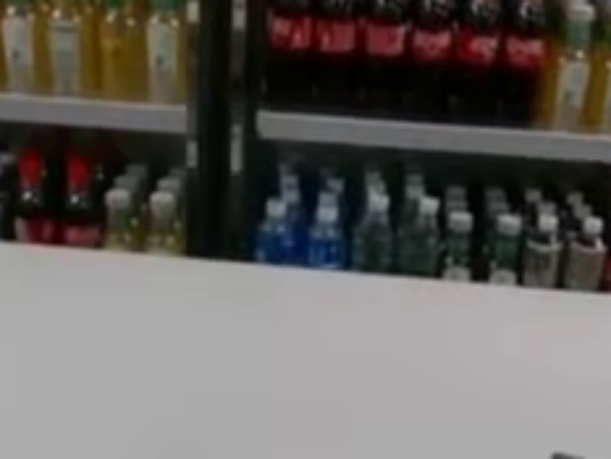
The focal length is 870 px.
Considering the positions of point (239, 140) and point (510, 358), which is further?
point (239, 140)

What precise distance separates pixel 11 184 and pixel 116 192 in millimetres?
202

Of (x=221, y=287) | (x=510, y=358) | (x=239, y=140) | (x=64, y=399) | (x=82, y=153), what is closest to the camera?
(x=64, y=399)

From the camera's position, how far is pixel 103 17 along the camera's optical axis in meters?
1.360

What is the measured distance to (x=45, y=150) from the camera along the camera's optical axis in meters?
1.499

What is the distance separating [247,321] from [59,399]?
0.463ft

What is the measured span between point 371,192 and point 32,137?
0.634 m

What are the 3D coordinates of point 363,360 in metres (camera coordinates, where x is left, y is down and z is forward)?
(-0.037, 0.083, 0.546)

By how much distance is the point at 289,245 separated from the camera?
4.666ft

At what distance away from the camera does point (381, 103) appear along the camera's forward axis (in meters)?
1.377

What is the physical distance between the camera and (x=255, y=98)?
4.419 ft

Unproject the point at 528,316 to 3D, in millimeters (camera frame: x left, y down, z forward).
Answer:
(-161, 62, 613)

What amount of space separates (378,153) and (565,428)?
1140 millimetres

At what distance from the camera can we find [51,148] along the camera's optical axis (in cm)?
153.8

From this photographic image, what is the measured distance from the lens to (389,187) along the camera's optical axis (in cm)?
154.7

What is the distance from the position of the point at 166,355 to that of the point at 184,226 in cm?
94.3

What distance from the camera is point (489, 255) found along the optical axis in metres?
1.434

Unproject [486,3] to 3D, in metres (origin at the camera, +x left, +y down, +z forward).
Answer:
(-0.273, -0.336, 1.316)

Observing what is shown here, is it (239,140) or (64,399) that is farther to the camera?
(239,140)

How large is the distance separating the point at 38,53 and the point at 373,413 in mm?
1047

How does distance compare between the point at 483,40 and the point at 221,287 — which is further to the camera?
the point at 483,40

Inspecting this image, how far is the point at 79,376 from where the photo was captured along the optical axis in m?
0.510

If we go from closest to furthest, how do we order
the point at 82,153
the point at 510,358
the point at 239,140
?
the point at 510,358
the point at 239,140
the point at 82,153
